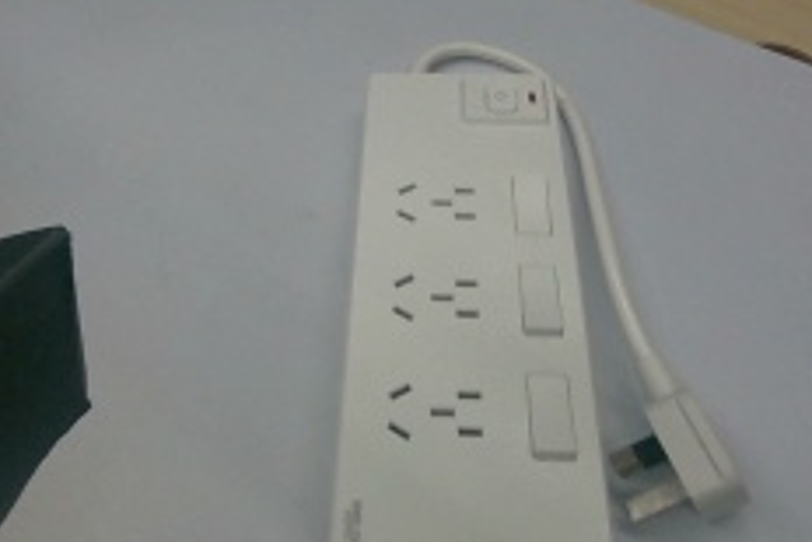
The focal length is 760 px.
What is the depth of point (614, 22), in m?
0.406
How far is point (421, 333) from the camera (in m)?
0.271
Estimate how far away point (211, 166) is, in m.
0.355
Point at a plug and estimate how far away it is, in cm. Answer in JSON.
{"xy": [701, 480], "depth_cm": 22.7}
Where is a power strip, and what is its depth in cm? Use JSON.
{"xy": [474, 498], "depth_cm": 23.5}
